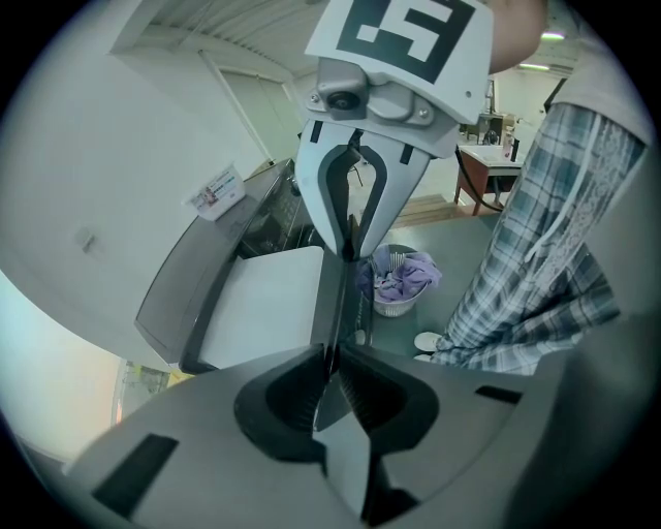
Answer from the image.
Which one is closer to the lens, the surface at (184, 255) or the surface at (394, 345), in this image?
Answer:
surface at (184, 255)
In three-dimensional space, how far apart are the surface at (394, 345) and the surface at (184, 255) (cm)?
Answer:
101.7
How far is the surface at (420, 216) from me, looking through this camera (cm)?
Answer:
141.2
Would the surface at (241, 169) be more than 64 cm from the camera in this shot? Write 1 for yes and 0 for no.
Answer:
1
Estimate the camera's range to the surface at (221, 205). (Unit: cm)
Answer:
34.1
